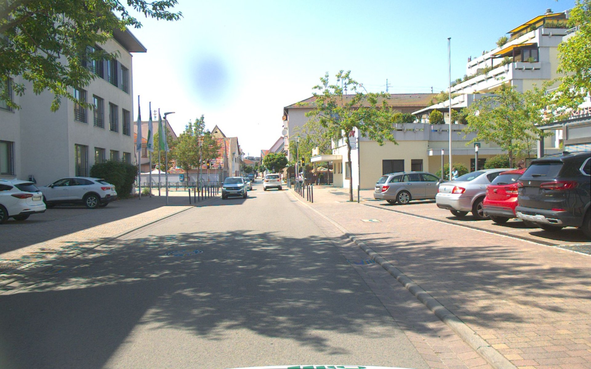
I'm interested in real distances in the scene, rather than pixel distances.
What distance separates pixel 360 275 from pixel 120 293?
3.45 m

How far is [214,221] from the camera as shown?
15659 millimetres

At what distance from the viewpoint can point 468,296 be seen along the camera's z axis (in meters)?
5.99

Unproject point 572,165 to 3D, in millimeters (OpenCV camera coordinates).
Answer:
(5570, -318, 10172)

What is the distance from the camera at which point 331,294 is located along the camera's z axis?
6.37 meters

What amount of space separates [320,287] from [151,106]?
113 feet

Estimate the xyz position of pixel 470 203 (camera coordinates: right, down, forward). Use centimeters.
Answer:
(509, 63, 1484)

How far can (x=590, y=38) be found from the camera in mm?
8330

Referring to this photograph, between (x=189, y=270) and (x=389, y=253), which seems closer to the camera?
(x=189, y=270)

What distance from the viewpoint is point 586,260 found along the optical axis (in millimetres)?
7752

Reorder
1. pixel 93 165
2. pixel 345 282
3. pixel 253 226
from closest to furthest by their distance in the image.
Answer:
pixel 345 282 < pixel 253 226 < pixel 93 165

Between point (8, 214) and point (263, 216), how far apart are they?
28.5 feet

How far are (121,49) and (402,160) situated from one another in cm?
3323

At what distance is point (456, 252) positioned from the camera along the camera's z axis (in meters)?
8.95

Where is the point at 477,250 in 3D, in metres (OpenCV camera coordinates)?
(3.27, 1.21, 9.19)

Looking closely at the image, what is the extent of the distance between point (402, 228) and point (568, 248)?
453cm

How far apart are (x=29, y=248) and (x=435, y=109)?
1488 inches

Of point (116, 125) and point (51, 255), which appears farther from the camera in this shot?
point (116, 125)

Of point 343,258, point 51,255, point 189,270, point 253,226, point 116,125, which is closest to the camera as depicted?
point 189,270

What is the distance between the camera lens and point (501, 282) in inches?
259

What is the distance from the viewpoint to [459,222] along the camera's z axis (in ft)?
44.9

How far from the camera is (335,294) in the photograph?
20.9 feet

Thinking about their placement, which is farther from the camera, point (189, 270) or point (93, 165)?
point (93, 165)
